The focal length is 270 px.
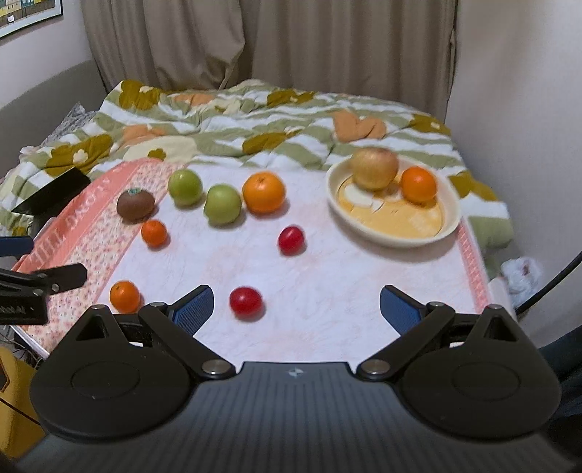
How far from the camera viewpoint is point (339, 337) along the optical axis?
9.61 inches

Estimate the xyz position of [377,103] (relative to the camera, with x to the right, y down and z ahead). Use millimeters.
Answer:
(401, -583, 1182)

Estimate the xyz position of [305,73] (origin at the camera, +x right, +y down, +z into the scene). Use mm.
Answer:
(62, -839, 1349)

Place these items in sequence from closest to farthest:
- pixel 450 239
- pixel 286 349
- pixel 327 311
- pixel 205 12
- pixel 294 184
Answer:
1. pixel 286 349
2. pixel 327 311
3. pixel 450 239
4. pixel 294 184
5. pixel 205 12

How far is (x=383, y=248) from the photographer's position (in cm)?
32.3

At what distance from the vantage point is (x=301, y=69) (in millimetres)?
1340

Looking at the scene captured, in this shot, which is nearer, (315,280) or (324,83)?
(315,280)

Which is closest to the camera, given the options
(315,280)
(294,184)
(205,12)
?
(315,280)

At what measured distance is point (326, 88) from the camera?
1.393 metres

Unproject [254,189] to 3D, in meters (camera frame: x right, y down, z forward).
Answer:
(-0.052, -0.045, 0.347)

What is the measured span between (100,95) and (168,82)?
525 millimetres

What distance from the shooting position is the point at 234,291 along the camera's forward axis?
259 millimetres

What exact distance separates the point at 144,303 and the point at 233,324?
111mm

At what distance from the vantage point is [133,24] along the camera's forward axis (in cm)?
104.2

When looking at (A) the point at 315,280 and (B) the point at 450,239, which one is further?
(B) the point at 450,239

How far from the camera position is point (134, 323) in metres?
0.078

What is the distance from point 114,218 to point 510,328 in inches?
18.72

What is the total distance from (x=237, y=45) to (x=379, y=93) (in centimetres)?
81.3

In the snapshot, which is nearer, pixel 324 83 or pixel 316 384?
pixel 316 384

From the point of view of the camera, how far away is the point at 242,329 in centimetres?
25.1

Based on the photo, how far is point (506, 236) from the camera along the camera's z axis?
0.483 meters

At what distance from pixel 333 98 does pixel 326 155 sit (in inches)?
20.72

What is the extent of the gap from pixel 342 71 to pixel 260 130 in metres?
0.699
